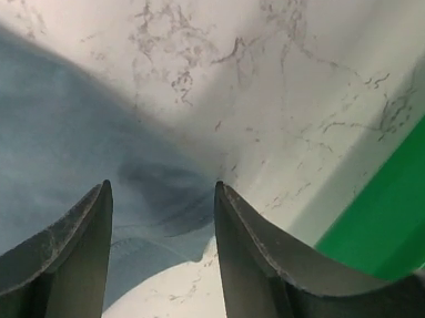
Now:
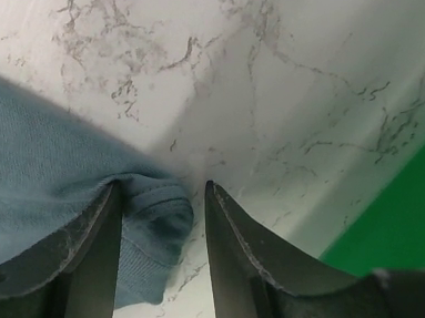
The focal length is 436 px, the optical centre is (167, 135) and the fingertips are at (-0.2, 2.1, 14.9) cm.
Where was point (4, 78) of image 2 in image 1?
[87, 69]
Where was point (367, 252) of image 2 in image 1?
[374, 221]
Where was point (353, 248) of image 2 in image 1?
[361, 217]
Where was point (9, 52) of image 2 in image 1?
[93, 48]
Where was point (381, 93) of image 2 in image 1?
[383, 82]
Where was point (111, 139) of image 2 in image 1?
[168, 121]
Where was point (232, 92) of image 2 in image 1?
[267, 81]
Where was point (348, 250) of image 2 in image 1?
[357, 219]
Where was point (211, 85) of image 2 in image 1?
[251, 76]
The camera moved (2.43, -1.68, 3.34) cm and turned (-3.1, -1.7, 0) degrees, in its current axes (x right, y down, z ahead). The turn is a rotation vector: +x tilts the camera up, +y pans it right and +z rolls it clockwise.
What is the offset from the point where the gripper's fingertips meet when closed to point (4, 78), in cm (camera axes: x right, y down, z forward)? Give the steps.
Match in image 1: (87, 69)
Lens distortion: small
Without the rotation = (87, 69) rotated by (3.1, 1.7, 0) degrees = (100, 45)
Parallax in x = 100 − 4 = 96 px
Pixels from centre = 100 − 167 = -67 px
Depth = (focal length × move right − pixels from centre × move ahead) / parallax = (436 × 2.43 − (-67) × 3.34) / 96 = (1059.48 − (-223.78)) / 96 = 1283.26 / 96 = 13.4 cm
Right of the camera = (x − centre x) × depth / focal length = (4 − 167) × 13.4 / 436 = -5.0 cm
Down from the camera = (y − centre y) × depth / focal length = (78 − 135) × 13.4 / 436 = -1.8 cm
Offset = (right, down, depth) − fingertips = (-5.0, -1.8, 13.4) − (-0.2, 2.1, 14.9) = (-4.8, -3.9, -1.5) cm
Is that point where the fingertips would close? no
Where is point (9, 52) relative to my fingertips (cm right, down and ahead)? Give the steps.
Match in image 1: (93, 48)
Lens distortion: small
Without the rotation = (93, 48) rotated by (3.1, 1.7, 0) degrees = (105, 24)
Parallax in x = 105 − 9 = 96 px
Pixels from centre = 105 − 167 = -62 px
Depth = (focal length × move right − pixels from centre × move ahead) / parallax = (436 × 2.43 − (-62) × 3.34) / 96 = (1059.48 − (-207.08)) / 96 = 1266.56 / 96 = 13.2 cm
Right of the camera = (x − centre x) × depth / focal length = (9 − 167) × 13.2 / 436 = -4.8 cm
Down from the camera = (y − centre y) × depth / focal length = (52 − 135) × 13.2 / 436 = -2.5 cm
Offset = (right, down, depth) − fingertips = (-4.8, -2.5, 13.2) − (-0.2, 2.1, 14.9) = (-4.6, -4.6, -1.7) cm
Is that point where the fingertips would close? no
